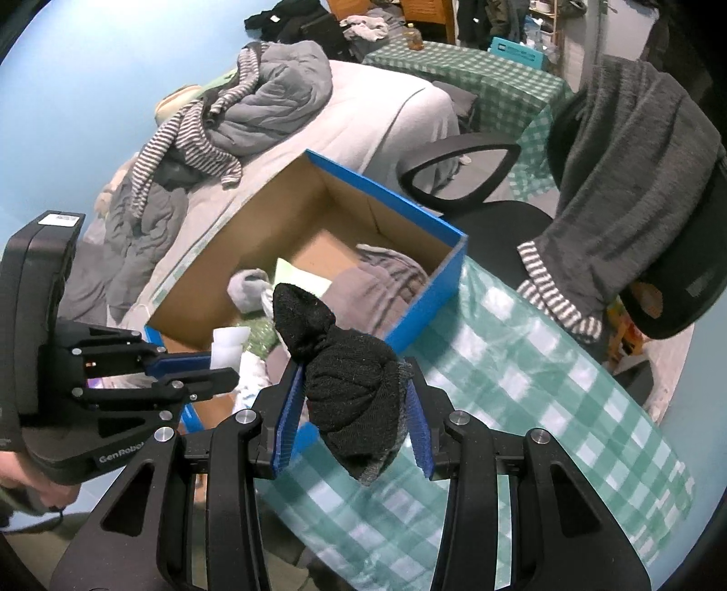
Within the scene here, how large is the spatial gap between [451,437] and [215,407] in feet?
0.979

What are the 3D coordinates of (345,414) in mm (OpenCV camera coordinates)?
(-2, 44, 96)

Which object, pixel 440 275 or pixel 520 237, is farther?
pixel 520 237

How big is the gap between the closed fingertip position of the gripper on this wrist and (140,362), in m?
0.139

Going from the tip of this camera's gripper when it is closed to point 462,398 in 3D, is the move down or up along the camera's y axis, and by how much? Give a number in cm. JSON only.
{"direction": "down", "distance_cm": 7.1}

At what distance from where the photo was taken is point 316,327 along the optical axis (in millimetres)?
108

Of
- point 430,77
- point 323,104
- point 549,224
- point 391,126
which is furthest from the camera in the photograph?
point 430,77

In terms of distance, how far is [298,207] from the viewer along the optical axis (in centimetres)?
35.2

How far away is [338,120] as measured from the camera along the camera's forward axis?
88.2cm

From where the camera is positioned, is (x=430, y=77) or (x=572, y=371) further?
(x=430, y=77)

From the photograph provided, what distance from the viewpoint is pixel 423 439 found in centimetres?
7.3

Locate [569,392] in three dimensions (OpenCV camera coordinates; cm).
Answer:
(23.7, 10.7, 22.4)

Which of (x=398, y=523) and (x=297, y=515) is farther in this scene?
(x=297, y=515)

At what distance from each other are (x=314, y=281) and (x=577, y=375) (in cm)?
34.5

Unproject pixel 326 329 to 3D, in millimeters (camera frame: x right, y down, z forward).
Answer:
(-10, 14, 110)

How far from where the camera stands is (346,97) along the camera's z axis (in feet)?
3.096

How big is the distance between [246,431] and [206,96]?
1211 millimetres

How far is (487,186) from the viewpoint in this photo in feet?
1.880

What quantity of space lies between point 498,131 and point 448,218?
1019 mm

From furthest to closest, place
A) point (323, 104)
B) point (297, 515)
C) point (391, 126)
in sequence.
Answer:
1. point (323, 104)
2. point (391, 126)
3. point (297, 515)

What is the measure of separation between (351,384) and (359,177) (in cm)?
22.4

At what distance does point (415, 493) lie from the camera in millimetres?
235

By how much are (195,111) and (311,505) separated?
1203 millimetres

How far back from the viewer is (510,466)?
6.1 centimetres

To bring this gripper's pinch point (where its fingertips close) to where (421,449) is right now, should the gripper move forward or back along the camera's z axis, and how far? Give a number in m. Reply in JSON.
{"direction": "back", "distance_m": 0.055}

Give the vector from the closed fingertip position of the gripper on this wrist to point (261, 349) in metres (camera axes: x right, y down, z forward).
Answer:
(-0.111, 0.030, 0.195)

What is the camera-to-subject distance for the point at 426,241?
0.261 m
